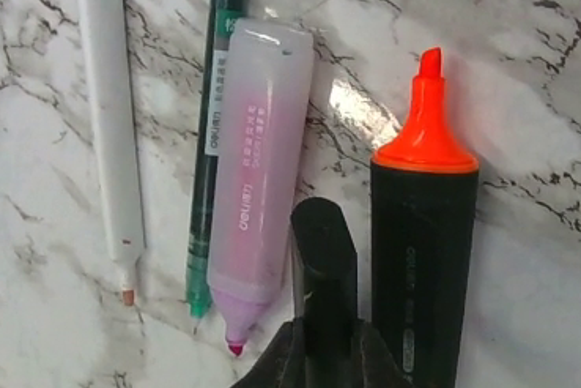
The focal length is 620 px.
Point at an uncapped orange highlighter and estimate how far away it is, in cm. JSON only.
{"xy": [418, 253], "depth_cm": 15.7}
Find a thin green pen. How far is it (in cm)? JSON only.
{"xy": [213, 111], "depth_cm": 17.4}
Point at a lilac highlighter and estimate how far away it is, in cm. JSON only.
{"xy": [257, 164], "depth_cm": 16.8}
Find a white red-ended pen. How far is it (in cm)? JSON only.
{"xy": [109, 111], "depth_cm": 18.7}
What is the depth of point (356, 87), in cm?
16.5
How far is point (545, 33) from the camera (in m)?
0.143
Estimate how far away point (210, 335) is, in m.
0.215
